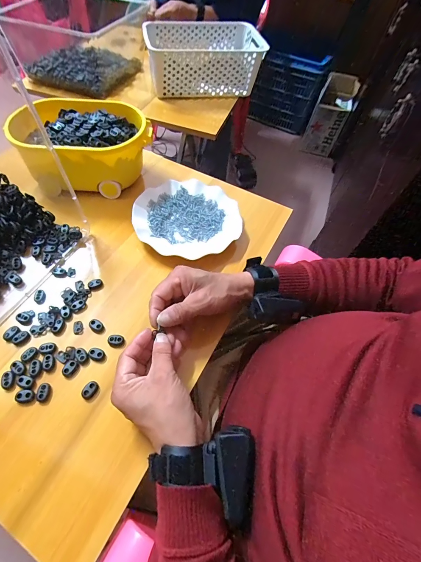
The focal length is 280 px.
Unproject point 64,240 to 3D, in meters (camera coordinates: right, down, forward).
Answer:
(-0.245, -0.066, 0.438)

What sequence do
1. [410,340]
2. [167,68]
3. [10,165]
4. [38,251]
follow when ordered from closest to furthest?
[410,340]
[38,251]
[10,165]
[167,68]

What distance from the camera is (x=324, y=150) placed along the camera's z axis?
1.593 m

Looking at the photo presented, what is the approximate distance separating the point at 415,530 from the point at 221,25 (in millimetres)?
1081

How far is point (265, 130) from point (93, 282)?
161.7 cm

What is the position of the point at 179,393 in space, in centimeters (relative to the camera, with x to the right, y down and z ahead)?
(-3.4, 11.1, 27.9)

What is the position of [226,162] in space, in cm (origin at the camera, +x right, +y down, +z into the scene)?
(6.0, -58.9, 142.3)

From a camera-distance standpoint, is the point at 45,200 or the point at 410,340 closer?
the point at 410,340

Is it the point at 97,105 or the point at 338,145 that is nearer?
the point at 97,105

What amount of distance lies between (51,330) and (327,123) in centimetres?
161.5

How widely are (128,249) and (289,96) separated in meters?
1.662

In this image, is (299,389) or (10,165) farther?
(10,165)

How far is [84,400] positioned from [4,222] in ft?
1.012

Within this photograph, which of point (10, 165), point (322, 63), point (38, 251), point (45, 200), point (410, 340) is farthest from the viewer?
point (322, 63)

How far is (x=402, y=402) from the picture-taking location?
0.231 metres

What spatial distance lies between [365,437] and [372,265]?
0.259 meters

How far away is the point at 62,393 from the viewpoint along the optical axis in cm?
32.7

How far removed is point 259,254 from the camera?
0.553 metres

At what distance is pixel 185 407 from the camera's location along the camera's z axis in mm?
275

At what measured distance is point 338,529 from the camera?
200 millimetres

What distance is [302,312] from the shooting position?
38.6 cm

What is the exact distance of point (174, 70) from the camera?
72.0 centimetres

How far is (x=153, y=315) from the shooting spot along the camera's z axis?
0.344 meters
